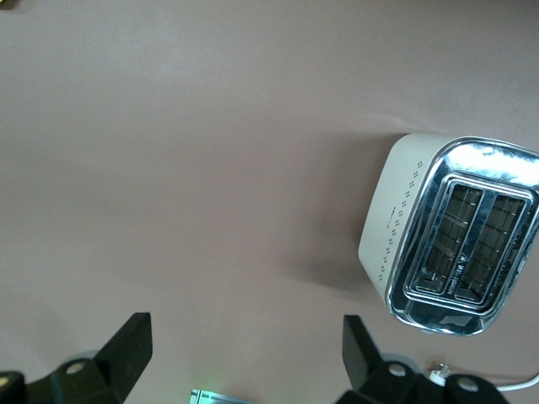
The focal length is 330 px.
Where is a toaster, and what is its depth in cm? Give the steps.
Position in the image: (450, 231)
Opposite edges: (417, 326), (480, 138)
Apparent size = √((480 - 417)² + (326 - 138)²) = 198 px
Physical size ≈ 24.4 cm
Depth = focal length × physical size / apparent size = 330 × 24.4 / 198 = 40.7 cm
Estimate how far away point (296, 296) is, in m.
0.61
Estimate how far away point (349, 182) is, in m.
0.56
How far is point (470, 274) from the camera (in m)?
0.42
